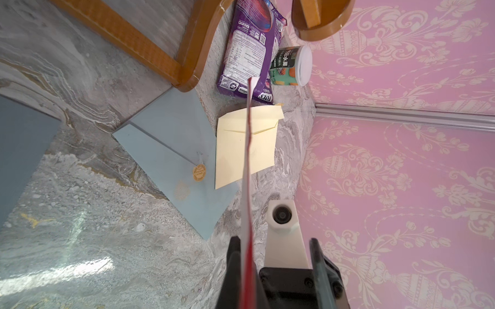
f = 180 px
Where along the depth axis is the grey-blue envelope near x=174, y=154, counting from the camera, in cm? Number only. 23.3
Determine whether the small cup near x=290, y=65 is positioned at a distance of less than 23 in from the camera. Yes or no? yes
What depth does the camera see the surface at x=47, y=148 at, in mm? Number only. 139
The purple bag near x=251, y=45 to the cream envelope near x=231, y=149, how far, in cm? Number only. 15.8
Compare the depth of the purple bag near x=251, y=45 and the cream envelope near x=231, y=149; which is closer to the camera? purple bag
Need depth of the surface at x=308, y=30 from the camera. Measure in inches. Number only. 5.2
